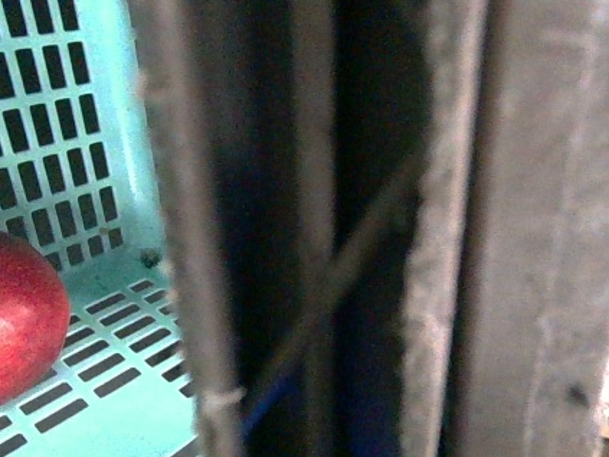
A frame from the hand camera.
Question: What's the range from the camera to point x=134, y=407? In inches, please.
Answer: About 10.5 inches

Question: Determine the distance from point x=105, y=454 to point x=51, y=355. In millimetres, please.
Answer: About 50 millimetres

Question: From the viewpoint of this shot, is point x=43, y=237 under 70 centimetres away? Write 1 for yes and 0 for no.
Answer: 1

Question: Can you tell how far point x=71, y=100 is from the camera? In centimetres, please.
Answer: About 30.0 centimetres

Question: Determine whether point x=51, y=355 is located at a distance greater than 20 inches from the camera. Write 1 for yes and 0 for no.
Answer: 0

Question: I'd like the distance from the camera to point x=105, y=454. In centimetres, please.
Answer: About 24.4 centimetres

